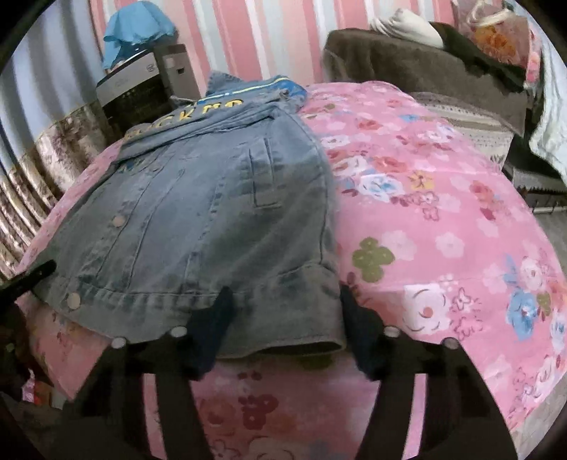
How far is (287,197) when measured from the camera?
0.530 ft

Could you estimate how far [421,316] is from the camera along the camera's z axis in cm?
9.9

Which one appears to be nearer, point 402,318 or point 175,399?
point 175,399

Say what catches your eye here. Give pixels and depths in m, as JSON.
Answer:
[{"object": "grey appliance", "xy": [141, 81], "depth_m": 0.546}]

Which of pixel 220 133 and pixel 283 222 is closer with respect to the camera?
pixel 283 222

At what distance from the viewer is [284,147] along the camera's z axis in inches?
8.47

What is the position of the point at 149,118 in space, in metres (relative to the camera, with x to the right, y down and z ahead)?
(-0.575, -0.491, 0.710)

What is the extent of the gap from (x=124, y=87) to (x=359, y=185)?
95.5cm

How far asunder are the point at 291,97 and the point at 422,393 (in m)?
0.422

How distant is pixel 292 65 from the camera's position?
79.3 centimetres

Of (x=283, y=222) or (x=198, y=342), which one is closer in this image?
(x=198, y=342)

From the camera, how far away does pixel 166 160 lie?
11.25 inches

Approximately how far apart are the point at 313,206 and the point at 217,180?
0.367ft

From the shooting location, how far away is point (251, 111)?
30.8cm

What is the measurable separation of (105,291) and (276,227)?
6.19 inches

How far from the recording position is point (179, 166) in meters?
0.261

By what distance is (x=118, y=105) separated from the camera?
59.8 centimetres

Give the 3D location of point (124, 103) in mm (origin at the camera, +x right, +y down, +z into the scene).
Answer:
(-658, -534, 601)
